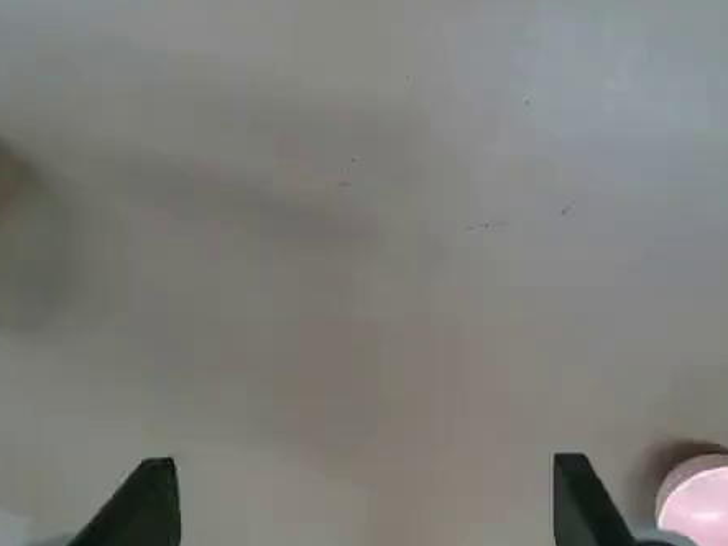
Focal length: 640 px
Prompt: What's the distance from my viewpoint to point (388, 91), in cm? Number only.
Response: 53.9

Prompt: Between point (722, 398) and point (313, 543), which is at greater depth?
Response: point (313, 543)

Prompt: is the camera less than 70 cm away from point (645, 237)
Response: yes

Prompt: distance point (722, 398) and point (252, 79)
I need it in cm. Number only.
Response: 51.5

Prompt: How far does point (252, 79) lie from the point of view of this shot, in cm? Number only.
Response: 55.3

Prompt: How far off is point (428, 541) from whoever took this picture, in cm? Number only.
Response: 66.0

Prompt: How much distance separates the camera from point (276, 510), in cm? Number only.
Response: 67.6

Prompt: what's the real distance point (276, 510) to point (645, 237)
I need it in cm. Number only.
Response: 45.4

